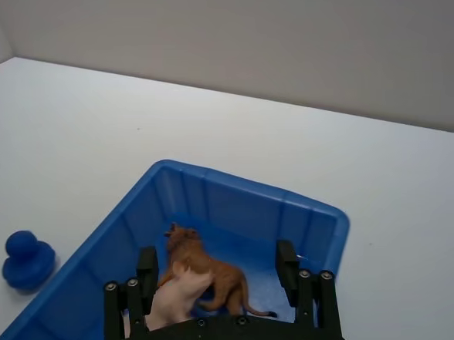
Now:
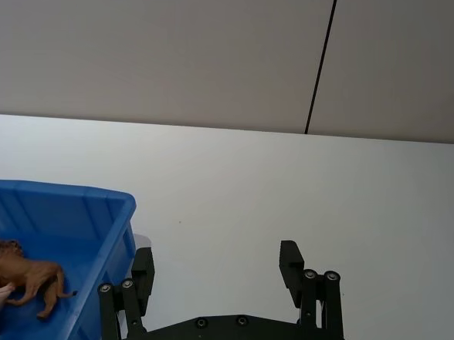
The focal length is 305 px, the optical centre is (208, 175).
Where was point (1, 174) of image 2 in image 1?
[165, 147]
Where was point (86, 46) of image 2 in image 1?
[268, 12]
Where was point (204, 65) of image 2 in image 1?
[419, 41]
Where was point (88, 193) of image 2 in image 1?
[288, 199]
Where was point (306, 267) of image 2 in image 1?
out of view
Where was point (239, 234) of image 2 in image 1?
out of view
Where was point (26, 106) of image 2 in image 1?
[185, 74]
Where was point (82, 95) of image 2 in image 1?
[246, 68]
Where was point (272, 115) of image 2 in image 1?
out of view
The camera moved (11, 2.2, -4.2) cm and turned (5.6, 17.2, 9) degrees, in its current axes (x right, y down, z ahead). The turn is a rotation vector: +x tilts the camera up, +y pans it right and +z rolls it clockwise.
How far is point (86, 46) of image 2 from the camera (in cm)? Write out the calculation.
Same point in image 1: (268, 12)
Lens distortion: small
Without the rotation = (268, 12) rotated by (-5.6, -17.2, -9) degrees = (152, 49)
Shift in x = 152 − 86 = 66 px
Pixels from centre = 152 − 208 = -56 px
Depth = (focal length × move right − pixels from centre × move ahead) / shift = (305 × 11 − (-56) × (-4.2)) / 66 = (3355 − 235.2) / 66 = 3119.8 / 66 = 47.3 cm
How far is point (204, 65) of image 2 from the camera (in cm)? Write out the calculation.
Same point in image 1: (419, 41)
Lens distortion: small
Without the rotation = (419, 41) rotated by (-5.6, -17.2, -9) degrees = (283, 70)
Shift in x = 283 − 204 = 79 px
Pixels from centre = 283 − 208 = 75 px
Depth = (focal length × move right − pixels from centre × move ahead) / shift = (305 × 11 − 75 × (-4.2)) / 79 = (3355 − (-315)) / 79 = 3670 / 79 = 46.5 cm
